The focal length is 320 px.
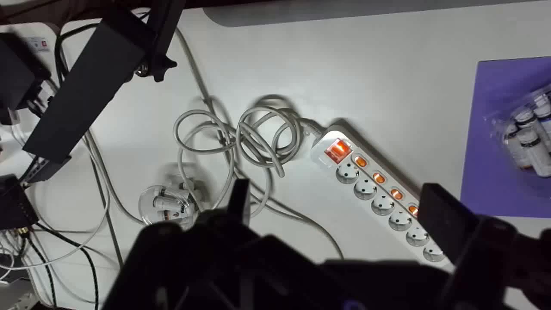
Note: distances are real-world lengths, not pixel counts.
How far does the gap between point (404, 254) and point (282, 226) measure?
9.60 inches

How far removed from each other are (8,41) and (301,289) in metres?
0.794

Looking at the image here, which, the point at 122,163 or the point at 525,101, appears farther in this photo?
the point at 122,163

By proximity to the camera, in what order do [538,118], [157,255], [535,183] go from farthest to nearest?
[535,183] > [538,118] > [157,255]

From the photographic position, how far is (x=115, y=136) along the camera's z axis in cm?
67.0

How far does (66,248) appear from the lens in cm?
83.1

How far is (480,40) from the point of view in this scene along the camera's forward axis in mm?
462

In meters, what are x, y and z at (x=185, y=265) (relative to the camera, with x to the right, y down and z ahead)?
(-0.032, 0.039, 0.112)

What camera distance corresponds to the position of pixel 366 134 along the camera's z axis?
549 millimetres

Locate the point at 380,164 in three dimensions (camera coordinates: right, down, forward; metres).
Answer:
(0.175, 0.013, 0.535)

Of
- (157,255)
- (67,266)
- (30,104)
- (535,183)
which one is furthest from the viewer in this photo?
(67,266)

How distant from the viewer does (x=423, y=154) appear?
21.22 inches

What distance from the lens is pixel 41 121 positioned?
258 millimetres

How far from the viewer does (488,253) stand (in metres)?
0.093

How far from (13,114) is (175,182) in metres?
0.397

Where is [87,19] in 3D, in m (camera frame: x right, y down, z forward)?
(-0.351, -0.254, 0.586)

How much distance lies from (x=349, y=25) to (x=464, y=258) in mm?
469

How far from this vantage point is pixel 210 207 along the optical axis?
0.682m

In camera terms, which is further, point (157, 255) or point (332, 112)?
point (332, 112)

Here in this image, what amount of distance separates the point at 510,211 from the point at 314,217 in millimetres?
337

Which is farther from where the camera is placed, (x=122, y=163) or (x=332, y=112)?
(x=122, y=163)

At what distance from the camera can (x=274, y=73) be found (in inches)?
21.49

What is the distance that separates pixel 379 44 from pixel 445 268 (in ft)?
1.361
